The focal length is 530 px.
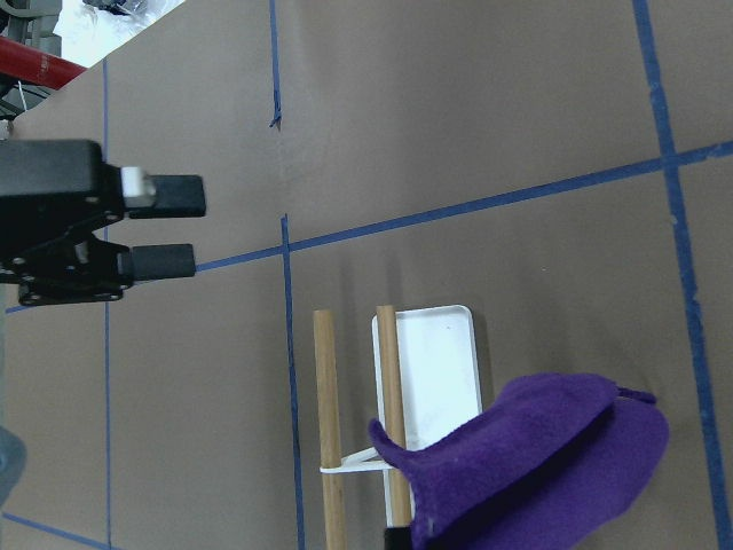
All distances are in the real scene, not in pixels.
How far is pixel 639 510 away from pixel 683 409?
84mm

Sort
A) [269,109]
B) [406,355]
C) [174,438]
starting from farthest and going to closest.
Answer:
[174,438]
[269,109]
[406,355]

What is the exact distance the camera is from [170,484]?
740 millimetres

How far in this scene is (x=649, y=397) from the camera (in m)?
0.40

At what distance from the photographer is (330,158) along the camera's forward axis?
1.973 feet

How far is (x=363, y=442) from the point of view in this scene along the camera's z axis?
1.810 ft

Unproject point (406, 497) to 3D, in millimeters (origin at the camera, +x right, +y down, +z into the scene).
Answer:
(30, 175, 413)

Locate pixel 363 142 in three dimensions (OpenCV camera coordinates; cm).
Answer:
(-0.5, -14.2, 57.5)

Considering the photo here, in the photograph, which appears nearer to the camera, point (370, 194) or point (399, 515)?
point (399, 515)

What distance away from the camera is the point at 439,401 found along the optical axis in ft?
1.64

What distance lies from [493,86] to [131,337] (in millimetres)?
647

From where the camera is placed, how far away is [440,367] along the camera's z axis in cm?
50.2

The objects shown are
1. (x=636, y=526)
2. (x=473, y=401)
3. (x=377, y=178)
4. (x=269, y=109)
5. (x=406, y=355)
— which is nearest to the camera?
(x=636, y=526)

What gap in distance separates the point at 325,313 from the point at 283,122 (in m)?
0.32

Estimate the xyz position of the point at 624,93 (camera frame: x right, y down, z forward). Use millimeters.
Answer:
(205, -143, 422)

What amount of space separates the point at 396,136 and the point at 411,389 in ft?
0.84

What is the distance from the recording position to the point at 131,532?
79.0cm

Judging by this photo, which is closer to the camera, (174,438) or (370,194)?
(370,194)

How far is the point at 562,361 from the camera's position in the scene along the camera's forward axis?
1.436 ft

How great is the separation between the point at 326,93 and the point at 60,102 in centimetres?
69.4

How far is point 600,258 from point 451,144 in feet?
0.58

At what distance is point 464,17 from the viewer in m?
0.51

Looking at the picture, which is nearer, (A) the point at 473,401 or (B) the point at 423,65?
(A) the point at 473,401
